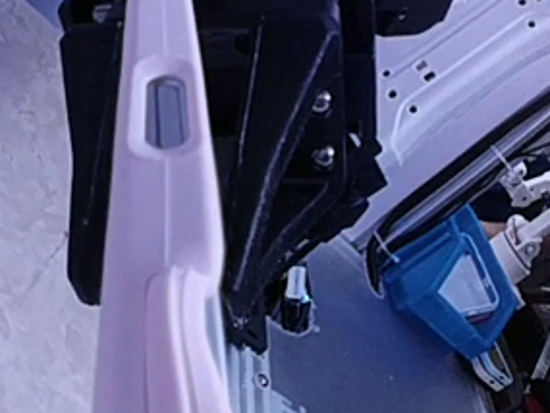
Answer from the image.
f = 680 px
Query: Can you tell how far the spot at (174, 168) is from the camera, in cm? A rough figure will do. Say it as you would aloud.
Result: seven centimetres
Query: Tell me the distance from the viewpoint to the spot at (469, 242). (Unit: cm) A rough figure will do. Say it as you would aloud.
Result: ninety-three centimetres
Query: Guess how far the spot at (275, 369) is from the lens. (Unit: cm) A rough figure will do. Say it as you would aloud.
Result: fifty centimetres
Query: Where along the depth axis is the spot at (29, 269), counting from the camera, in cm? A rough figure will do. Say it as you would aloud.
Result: thirty-six centimetres
